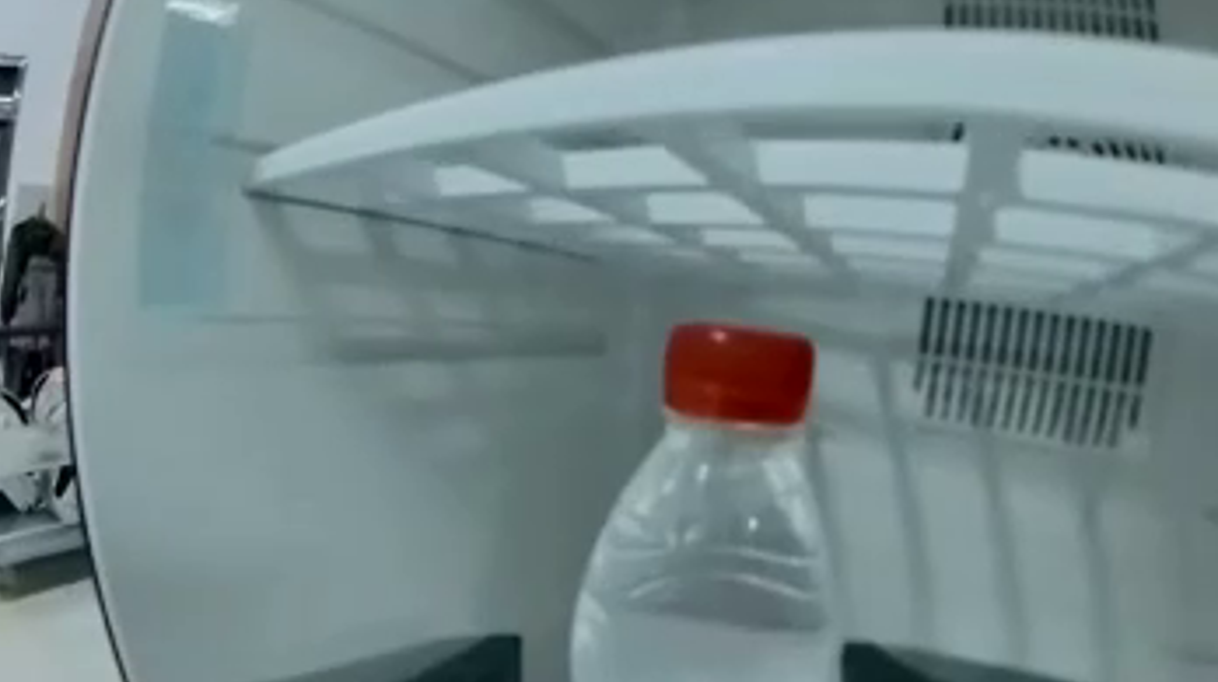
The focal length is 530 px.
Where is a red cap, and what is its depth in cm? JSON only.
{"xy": [722, 375], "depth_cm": 10.2}
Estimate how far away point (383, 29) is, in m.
0.115
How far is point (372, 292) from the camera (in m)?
0.133
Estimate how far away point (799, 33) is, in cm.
20.0
